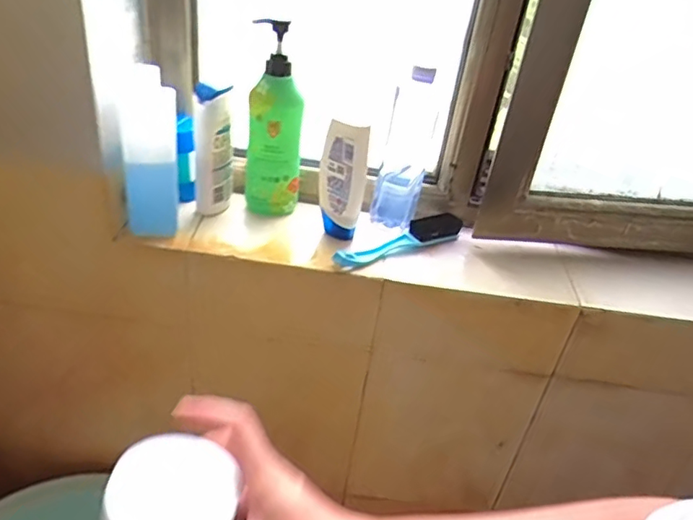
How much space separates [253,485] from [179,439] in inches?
2.70

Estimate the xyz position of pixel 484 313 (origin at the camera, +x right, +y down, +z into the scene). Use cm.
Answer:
(17.7, 6.9, 74.2)

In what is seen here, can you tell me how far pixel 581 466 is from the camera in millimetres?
868

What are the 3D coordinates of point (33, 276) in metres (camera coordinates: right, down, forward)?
(-0.409, 0.021, 0.759)

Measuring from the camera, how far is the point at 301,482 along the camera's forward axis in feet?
1.319

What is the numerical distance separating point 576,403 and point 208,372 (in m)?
0.524

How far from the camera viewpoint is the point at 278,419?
2.941 ft

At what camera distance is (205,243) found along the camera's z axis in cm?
74.4

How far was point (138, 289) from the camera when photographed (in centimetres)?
76.2

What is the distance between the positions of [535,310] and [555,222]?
13.1cm

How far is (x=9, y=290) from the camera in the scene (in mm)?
769

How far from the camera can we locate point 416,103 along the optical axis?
0.753 m

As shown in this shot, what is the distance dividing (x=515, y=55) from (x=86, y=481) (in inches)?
35.50

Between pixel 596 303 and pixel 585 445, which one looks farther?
pixel 585 445

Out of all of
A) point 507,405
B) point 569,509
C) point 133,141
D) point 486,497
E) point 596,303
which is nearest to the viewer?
point 569,509

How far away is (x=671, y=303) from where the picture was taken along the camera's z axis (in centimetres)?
74.5

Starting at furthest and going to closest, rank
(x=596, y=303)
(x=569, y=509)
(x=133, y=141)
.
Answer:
(x=596, y=303), (x=133, y=141), (x=569, y=509)

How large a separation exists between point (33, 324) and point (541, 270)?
696 mm

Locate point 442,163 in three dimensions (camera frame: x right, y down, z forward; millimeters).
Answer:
(137, -137, 828)

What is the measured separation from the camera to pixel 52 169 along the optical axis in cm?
68.7

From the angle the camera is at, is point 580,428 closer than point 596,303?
No

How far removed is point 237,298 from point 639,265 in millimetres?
561
